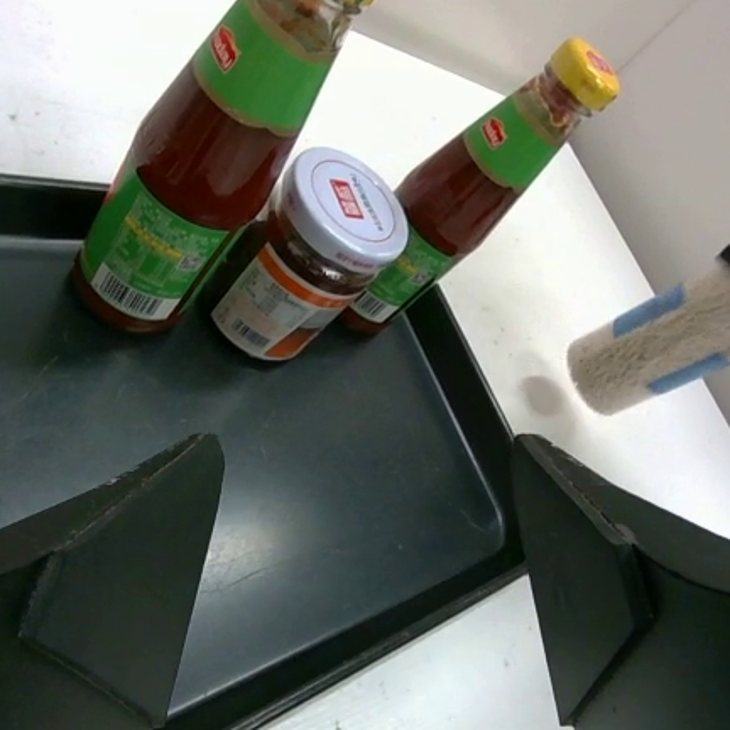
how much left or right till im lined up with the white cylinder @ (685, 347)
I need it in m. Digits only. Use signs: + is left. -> -0.180
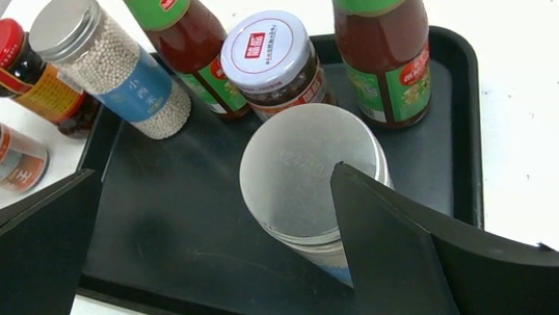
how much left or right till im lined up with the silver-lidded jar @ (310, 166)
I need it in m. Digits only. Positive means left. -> -0.037
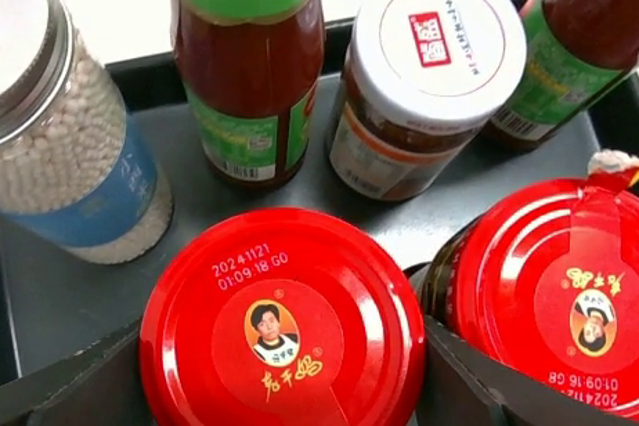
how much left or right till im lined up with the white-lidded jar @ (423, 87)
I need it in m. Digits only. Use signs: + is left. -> -0.045
